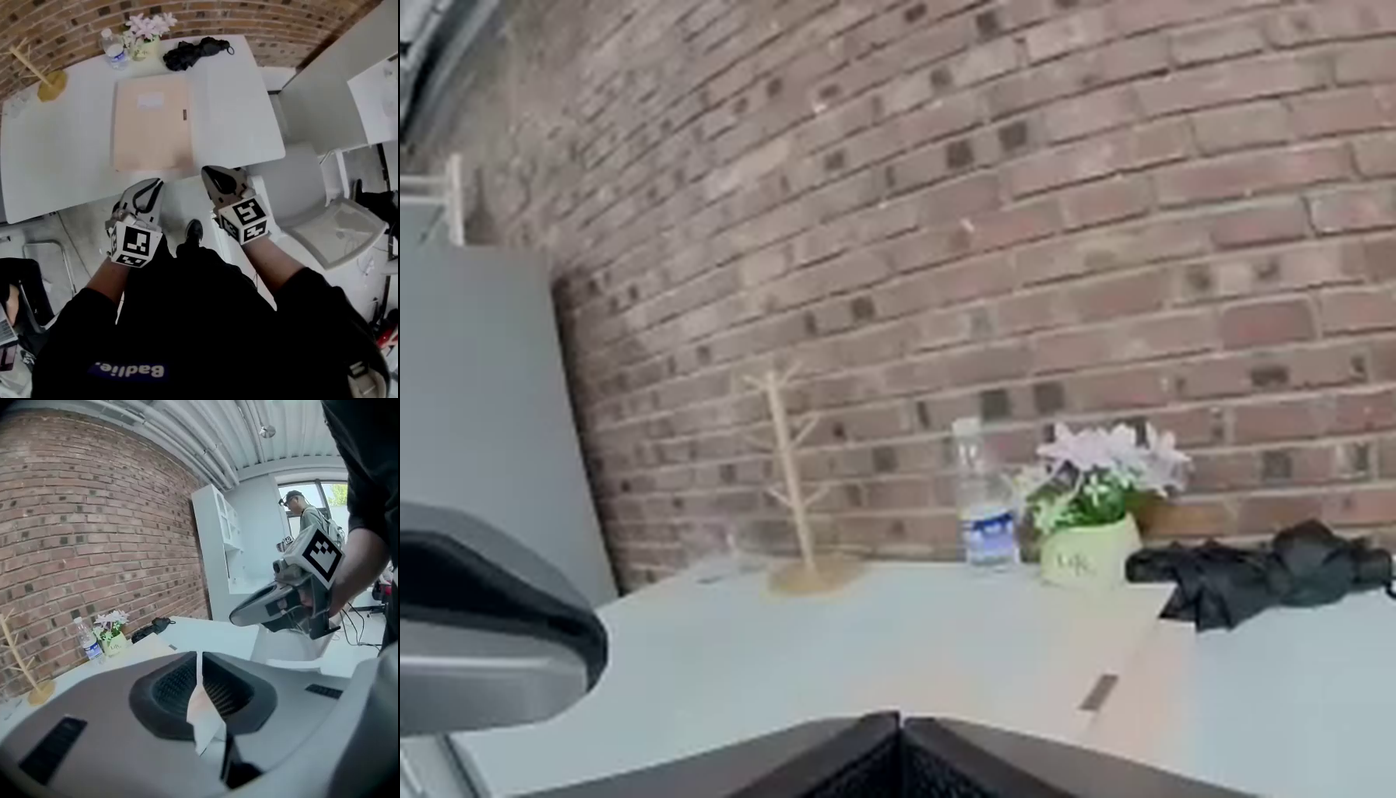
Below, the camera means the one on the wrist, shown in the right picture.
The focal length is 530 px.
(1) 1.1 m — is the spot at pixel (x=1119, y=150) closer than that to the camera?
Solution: Yes.
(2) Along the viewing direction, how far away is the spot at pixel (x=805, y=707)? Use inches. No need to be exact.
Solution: About 18 in.
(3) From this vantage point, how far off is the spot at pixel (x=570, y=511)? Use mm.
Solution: About 1080 mm.
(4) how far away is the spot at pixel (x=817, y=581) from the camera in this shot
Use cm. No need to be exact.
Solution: About 76 cm.
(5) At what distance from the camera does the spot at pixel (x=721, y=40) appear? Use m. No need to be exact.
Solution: About 0.88 m.
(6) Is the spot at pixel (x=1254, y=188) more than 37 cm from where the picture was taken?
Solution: Yes.
